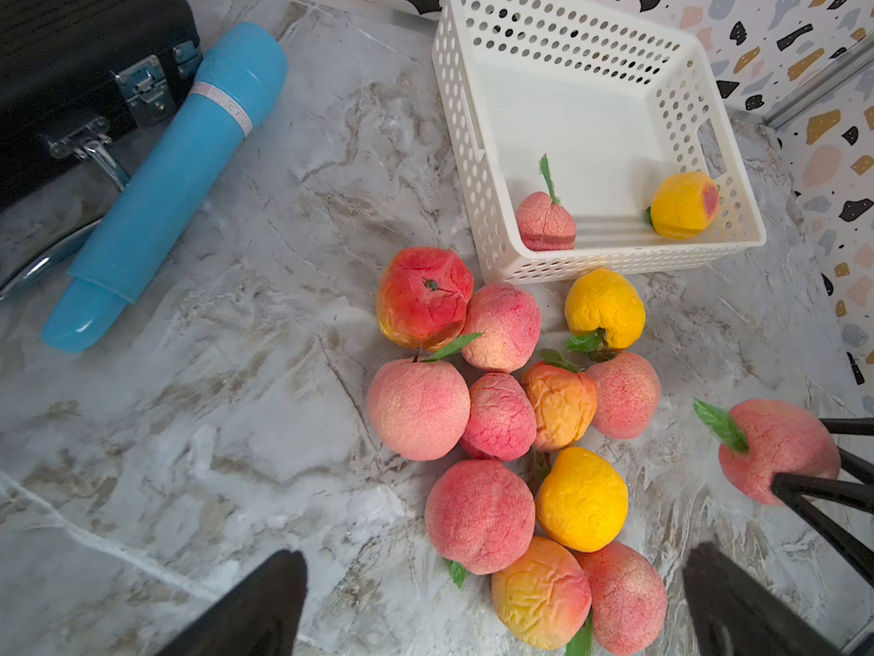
How far would the fingers have to move in a straight line to touch the peach at <542, 590>? Roughly is fine. ~0.19 meters.
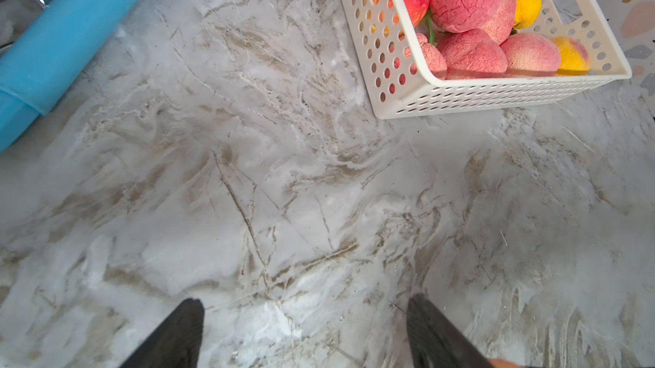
How far would the fingers have to move in a straight line to touch the blue cylinder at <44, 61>? Roughly is fine. ~0.20 meters.
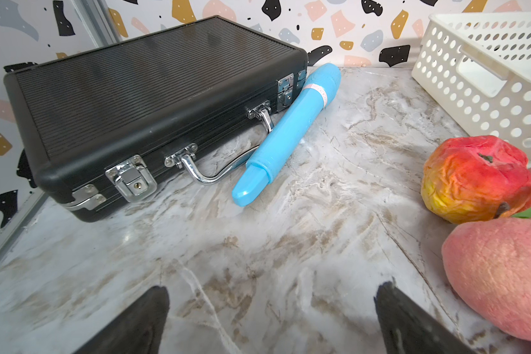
How far would the fingers have to move in a straight line to touch the white basket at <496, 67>? Roughly is fine. ~0.31 meters.
